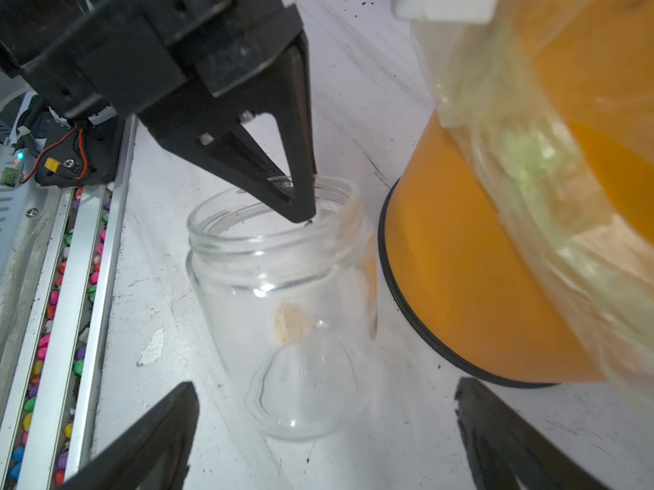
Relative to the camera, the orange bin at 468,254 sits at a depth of 17 centimeters.
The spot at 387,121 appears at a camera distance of 35 centimeters.
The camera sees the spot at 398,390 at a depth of 23 centimeters.
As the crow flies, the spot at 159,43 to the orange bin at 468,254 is 17 centimeters.
